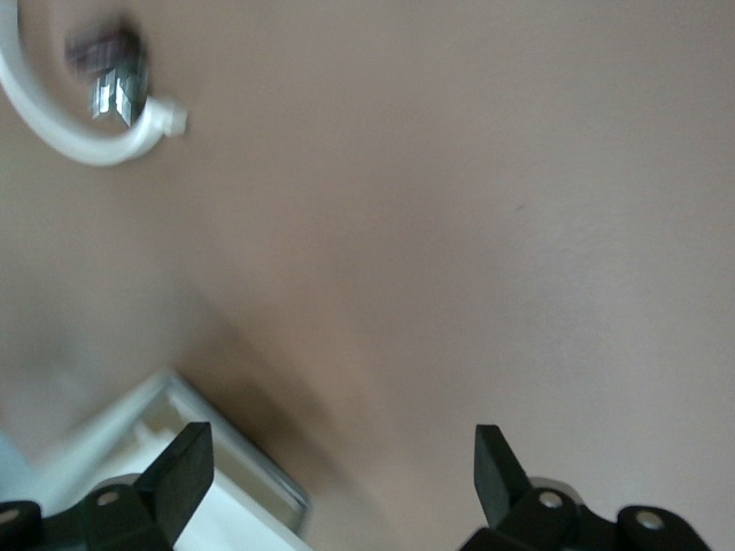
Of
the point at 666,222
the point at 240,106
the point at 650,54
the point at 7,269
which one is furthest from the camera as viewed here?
the point at 7,269

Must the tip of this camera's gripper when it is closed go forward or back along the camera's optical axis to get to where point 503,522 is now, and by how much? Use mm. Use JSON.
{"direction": "back", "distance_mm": 64}

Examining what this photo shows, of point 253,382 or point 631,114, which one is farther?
point 253,382

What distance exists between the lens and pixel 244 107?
1.259 feet

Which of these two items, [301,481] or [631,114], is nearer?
[631,114]

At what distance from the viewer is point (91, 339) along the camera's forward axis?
579mm

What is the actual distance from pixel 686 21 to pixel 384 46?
0.661 ft

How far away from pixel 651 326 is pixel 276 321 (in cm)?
37.0

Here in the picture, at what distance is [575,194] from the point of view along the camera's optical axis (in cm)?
35.7

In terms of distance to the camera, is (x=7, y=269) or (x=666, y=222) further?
(x=7, y=269)

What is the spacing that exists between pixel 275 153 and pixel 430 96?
0.475 feet

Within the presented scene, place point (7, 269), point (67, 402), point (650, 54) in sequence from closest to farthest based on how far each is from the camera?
1. point (650, 54)
2. point (7, 269)
3. point (67, 402)

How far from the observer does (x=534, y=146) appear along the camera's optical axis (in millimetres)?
347

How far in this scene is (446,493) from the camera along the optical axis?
1.871 feet

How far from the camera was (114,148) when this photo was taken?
415 mm

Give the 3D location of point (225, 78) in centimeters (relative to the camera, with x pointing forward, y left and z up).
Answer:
(37.5, 12.3, 17.1)

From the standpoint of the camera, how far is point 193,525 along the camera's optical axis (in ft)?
1.600

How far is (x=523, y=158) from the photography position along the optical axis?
0.353 meters

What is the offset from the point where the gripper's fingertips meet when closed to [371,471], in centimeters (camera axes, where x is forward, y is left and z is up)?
(41.8, -1.1, -18.8)

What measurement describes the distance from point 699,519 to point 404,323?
40.1 centimetres

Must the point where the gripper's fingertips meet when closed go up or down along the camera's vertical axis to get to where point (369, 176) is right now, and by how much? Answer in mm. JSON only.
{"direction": "up", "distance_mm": 153}

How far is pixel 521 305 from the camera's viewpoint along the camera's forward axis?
41.6 centimetres

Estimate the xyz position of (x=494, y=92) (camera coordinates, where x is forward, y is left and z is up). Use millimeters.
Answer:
(335, -93, 142)

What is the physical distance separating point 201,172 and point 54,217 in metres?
0.207

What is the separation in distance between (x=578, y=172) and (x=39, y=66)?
0.488 metres

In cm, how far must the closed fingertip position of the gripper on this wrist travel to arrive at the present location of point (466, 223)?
26.9

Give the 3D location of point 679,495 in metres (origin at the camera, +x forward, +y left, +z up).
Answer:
(0.483, -0.337, -0.235)
